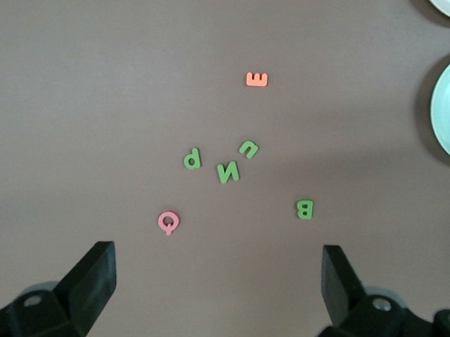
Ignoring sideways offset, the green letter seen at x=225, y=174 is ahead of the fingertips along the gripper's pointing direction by 397 mm.
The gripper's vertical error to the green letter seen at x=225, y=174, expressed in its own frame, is 45 mm down.
